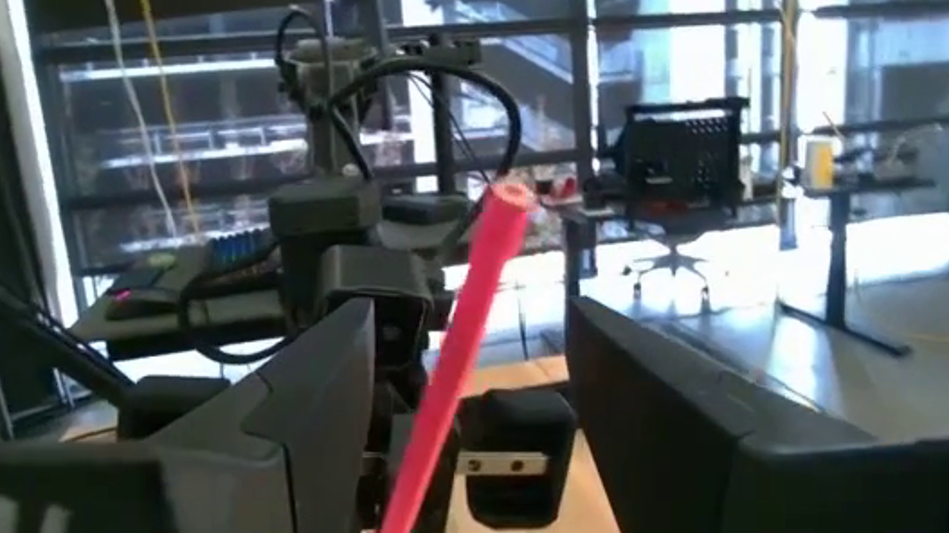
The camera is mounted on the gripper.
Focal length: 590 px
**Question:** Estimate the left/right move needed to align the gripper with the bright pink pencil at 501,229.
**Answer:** Looks like 4mm right.

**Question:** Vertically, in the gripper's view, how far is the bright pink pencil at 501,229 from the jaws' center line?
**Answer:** Jog 17mm up.

